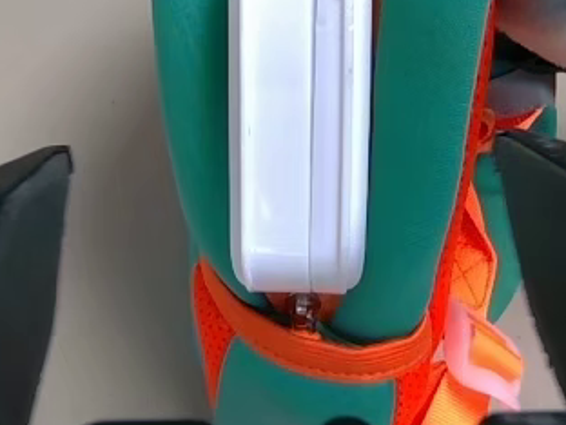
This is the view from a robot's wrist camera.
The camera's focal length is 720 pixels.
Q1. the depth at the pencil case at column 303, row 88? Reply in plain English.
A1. I'd estimate 149 millimeters.

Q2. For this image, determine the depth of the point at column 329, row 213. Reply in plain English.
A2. The camera is 159 millimeters from the point at column 329, row 213.

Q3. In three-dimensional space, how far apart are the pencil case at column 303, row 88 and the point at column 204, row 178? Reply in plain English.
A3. approx 46 millimeters

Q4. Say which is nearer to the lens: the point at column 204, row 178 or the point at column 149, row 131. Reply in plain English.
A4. The point at column 204, row 178, I think.

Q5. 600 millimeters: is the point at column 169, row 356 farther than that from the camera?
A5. no

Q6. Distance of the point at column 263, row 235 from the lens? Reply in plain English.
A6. The depth is 159 millimeters.

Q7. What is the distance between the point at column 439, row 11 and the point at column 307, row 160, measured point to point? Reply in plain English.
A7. ~42 millimeters

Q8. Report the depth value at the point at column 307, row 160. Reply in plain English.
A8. I'd say 154 millimeters.

